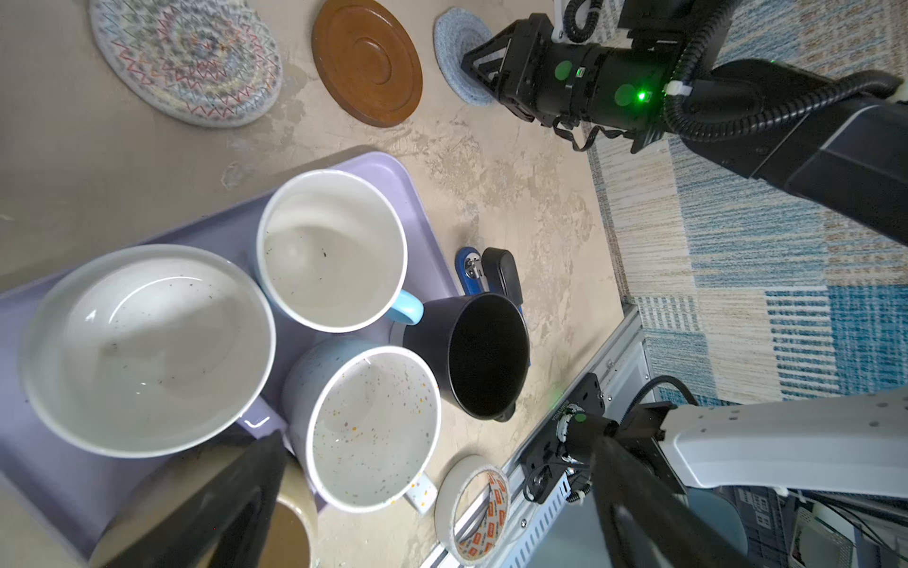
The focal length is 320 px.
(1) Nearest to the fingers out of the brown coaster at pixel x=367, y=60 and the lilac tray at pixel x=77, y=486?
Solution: the lilac tray
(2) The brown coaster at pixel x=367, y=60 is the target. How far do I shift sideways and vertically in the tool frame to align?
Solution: 6.0 cm left and 12.2 cm up
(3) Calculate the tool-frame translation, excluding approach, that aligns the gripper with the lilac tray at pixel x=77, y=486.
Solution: 20.5 cm left and 9.6 cm down
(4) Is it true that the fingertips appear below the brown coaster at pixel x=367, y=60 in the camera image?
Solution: yes
